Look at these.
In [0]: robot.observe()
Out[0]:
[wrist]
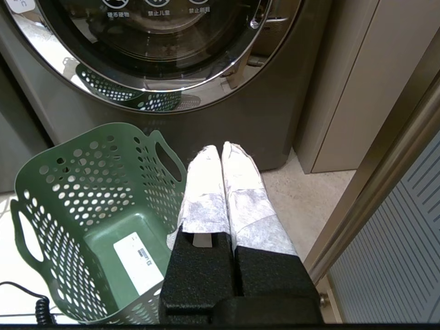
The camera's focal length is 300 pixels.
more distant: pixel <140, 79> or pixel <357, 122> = Pixel <357, 122>.
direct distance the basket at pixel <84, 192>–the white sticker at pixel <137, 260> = 21.4 cm.
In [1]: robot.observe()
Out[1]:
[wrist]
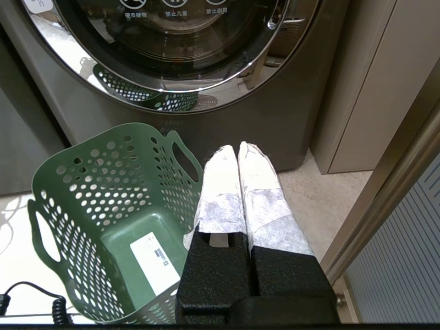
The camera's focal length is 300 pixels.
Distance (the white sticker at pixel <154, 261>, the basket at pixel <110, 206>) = 17.7 cm.
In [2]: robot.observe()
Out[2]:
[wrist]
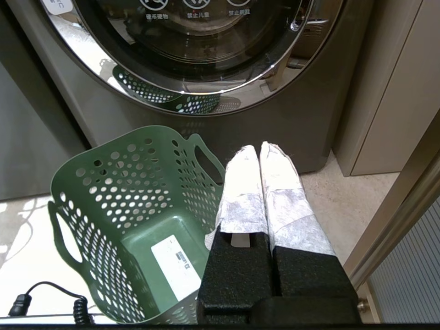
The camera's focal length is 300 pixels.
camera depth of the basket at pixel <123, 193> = 71.5 cm.
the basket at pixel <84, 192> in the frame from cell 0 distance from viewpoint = 68.7 cm.
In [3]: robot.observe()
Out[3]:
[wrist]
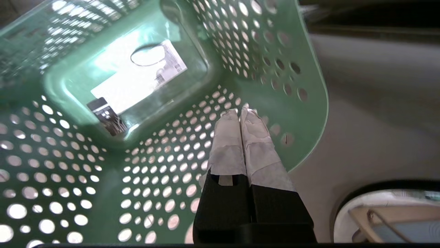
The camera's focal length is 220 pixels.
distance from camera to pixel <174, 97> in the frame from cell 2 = 62.9 cm.
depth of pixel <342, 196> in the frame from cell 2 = 82.8 cm.
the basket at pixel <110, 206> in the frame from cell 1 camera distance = 74.5 cm.
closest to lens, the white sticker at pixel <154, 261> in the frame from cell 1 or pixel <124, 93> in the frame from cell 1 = Pixel <124, 93> in the frame from cell 1.
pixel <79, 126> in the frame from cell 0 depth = 68.6 cm.
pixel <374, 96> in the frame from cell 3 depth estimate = 21.8 cm.
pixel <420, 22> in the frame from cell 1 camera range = 55.5 cm.
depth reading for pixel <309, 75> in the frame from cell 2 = 60.8 cm.
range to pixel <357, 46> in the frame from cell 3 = 23.0 cm.
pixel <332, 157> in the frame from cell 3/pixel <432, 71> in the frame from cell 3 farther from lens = Pixel <332, 157> in the frame from cell 3.
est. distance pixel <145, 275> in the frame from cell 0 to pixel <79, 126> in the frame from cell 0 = 39.3 cm.
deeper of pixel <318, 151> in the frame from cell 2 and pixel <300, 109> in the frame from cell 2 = Pixel <318, 151> in the frame from cell 2.
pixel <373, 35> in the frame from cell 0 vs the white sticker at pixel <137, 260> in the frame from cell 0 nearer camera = Pixel <373, 35> in the frame from cell 0.
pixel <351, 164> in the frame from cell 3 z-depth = 28.2 cm.
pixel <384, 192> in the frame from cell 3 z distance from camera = 23.5 cm.
